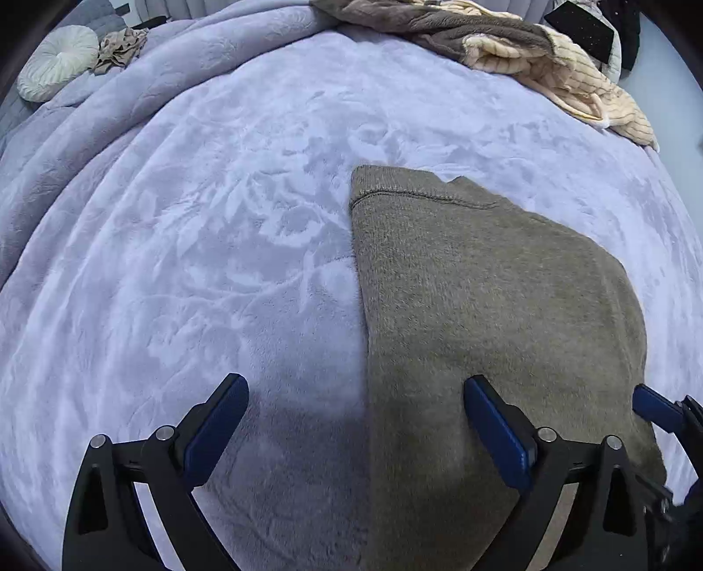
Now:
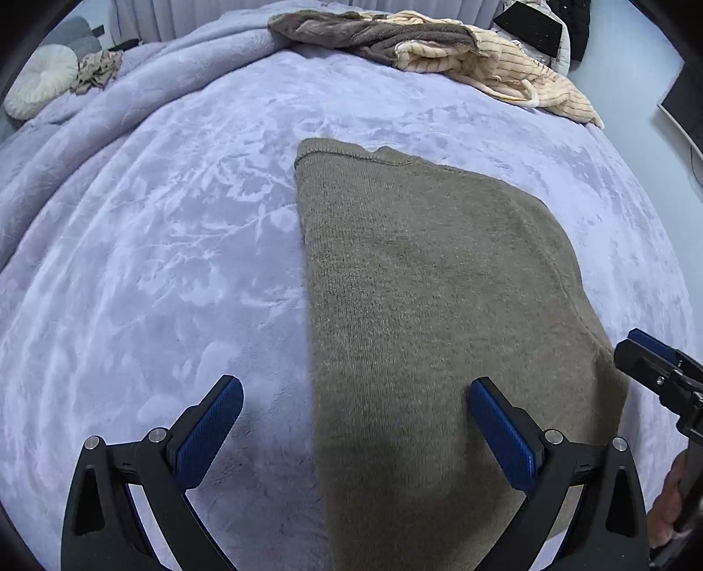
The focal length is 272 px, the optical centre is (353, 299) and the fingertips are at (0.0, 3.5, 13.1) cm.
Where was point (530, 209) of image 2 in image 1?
[616, 285]
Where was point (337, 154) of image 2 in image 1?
[407, 194]
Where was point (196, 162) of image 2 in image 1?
[218, 175]
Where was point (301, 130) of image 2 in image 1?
[359, 140]
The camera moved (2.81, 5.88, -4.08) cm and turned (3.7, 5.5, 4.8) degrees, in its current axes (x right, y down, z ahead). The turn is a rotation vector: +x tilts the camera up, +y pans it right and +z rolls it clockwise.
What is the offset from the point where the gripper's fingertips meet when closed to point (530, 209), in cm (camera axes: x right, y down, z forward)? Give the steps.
Match in image 1: (616, 285)
Lens distortion: too large to triangulate
Depth by eye ≈ 18.5 cm
Right of the camera ≈ 14.9 cm
Down from the camera ≈ -7.6 cm
From the fingertips = (right, down, depth) − fingertips = (14.9, -7.6, 18.5) − (0.0, 3.5, 13.1) = (14.9, -11.1, 5.4) cm
Would closing now pinch that exact spot? no
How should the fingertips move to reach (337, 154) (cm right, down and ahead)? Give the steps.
Match in image 1: (407, 194)
Lens distortion: too large to triangulate
Depth by eye ≈ 19.0 cm
Right of the camera ≈ -1.3 cm
Down from the camera ≈ -11.4 cm
From the fingertips = (right, down, depth) − fingertips = (-1.3, -11.4, 19.0) − (0.0, 3.5, 13.1) = (-1.3, -14.9, 5.9) cm
Would closing now pinch that exact spot? no
